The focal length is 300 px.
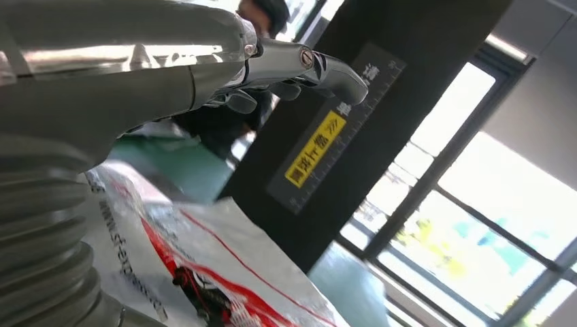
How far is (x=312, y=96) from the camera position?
1.022 ft
